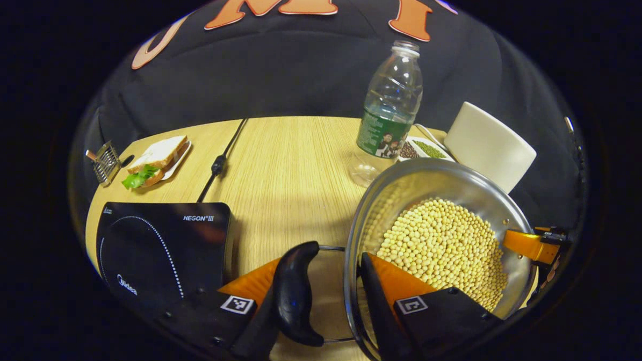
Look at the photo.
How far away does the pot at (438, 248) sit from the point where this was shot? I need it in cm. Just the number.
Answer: 15.2
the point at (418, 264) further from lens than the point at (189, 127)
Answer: no
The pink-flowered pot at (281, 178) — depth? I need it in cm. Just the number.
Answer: not in the image
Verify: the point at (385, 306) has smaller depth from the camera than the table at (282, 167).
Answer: yes
